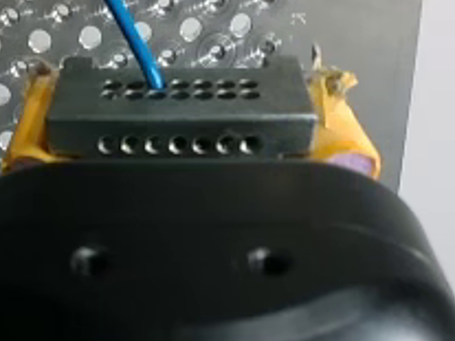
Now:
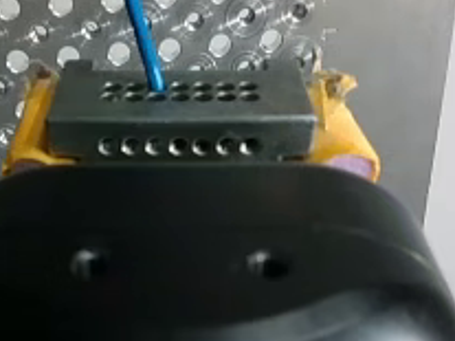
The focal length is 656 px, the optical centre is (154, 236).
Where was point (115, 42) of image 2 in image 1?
[86, 26]
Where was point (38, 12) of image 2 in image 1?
out of view
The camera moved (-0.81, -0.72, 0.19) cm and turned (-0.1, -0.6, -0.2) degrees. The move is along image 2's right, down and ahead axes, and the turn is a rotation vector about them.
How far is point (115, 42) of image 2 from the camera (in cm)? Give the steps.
Same point in image 1: (86, 26)
Lens distortion: small
With the camera's turn undone = (86, 26) rotated by (0.1, 0.6, 0.2) degrees = (94, 25)
Shift in x = 94 − 115 = -21 px
Pixels from centre = 94 − 154 = -60 px
Depth = (focal length × move right − pixels from centre × move ahead) / shift = (656 × (-0.81) − (-60) × 0.19) / (-21) = (-531.36 − (-11.4)) / (-21) = -519.96 / (-21) = 24.8 cm
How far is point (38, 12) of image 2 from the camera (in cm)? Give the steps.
Same point in image 1: out of view, so can't triangulate
Depth by eye ≈ 24.8 cm
